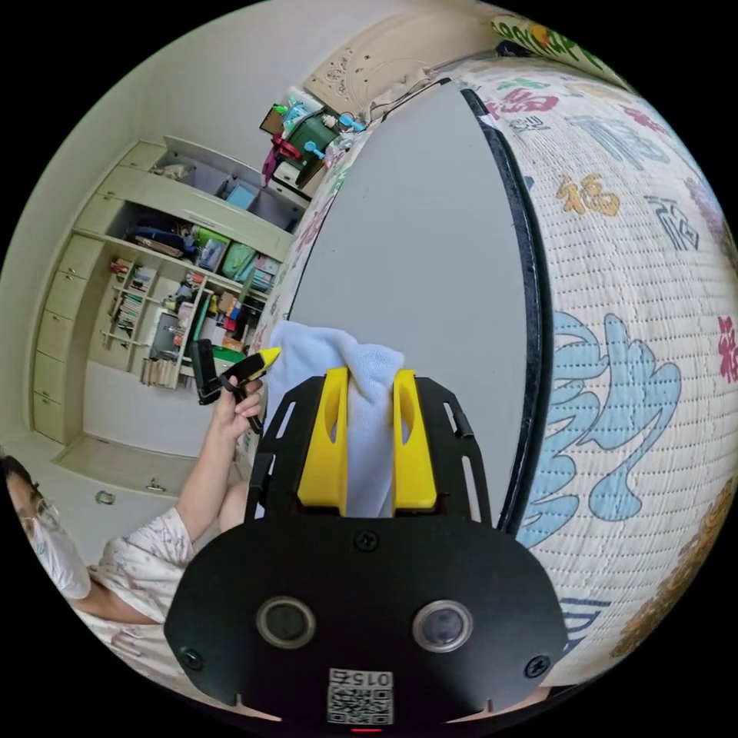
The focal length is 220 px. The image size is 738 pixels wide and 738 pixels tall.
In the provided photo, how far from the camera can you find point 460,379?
0.529 feet

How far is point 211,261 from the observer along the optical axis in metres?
1.932

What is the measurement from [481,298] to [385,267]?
5.74 inches

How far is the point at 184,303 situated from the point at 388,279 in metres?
2.676

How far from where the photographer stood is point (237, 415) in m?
0.389

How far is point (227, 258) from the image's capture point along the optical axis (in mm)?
2058

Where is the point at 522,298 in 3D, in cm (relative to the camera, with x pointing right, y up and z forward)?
(11.7, 5.7, 13.4)

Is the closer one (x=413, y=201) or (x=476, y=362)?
(x=476, y=362)

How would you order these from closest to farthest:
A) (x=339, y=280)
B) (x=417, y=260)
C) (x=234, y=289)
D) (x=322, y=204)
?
(x=417, y=260) → (x=339, y=280) → (x=322, y=204) → (x=234, y=289)

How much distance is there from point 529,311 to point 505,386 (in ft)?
0.191

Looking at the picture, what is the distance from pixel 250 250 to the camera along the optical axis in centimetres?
218.8

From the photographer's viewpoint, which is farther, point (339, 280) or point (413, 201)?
point (339, 280)

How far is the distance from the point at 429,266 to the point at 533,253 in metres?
0.106

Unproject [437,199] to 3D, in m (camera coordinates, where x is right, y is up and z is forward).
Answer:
(0.091, 0.226, 0.220)

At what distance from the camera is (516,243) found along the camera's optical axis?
140 mm

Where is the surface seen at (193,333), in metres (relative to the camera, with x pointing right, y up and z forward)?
(-1.968, 0.465, 1.990)

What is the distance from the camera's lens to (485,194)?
0.553 feet

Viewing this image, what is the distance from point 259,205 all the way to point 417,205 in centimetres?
330.6

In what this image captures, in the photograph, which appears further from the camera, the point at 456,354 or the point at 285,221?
the point at 285,221

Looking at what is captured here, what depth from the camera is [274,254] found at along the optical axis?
2351mm

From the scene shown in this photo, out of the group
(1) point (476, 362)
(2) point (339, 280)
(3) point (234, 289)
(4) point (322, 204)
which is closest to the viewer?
(1) point (476, 362)

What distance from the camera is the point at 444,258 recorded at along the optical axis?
0.639 feet

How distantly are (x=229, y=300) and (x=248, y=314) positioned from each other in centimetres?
28.9
